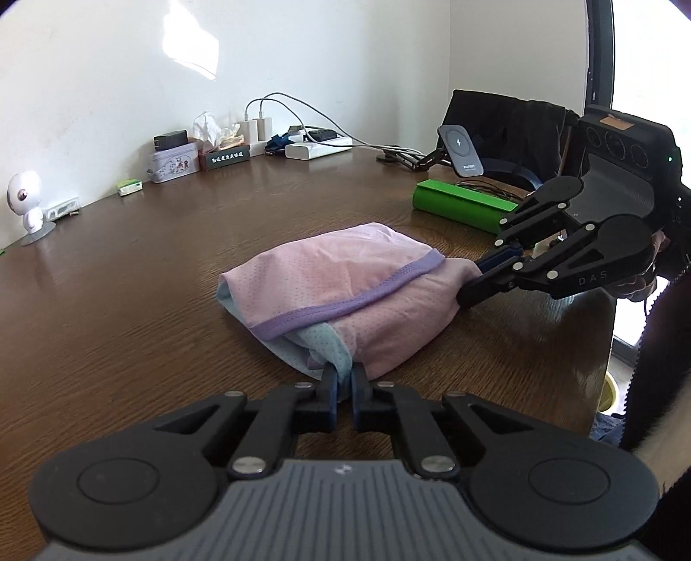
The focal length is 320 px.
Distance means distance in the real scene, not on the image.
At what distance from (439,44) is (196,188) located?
1.17m

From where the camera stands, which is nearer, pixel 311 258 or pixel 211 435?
pixel 211 435

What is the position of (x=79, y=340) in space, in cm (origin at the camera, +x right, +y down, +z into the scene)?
(-20.8, 4.0, 18.7)

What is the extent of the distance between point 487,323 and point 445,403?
0.457 feet

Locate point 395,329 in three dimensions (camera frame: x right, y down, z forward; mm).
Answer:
(26, 20, 165)

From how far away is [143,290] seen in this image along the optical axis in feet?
0.80

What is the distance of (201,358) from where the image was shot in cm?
18.3

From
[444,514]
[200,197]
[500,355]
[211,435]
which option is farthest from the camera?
[200,197]

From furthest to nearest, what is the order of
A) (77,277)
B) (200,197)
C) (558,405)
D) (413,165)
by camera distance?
(413,165)
(200,197)
(77,277)
(558,405)

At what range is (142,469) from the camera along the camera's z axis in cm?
5.0

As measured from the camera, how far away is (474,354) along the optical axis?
0.19 m

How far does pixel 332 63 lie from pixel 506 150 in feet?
1.86

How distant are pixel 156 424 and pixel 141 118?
0.71 metres

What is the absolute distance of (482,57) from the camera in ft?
3.13

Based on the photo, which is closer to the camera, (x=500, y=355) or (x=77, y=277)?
(x=500, y=355)

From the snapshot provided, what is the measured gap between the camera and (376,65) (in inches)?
34.05

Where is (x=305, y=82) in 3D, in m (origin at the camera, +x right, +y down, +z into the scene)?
(-0.107, -0.563, 0.743)

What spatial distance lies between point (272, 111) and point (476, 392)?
795mm

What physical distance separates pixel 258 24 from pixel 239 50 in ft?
0.29

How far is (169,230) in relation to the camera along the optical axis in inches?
13.57

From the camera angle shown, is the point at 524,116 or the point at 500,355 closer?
the point at 500,355

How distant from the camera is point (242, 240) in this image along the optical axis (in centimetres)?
31.4

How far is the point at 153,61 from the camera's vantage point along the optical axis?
1.515 ft
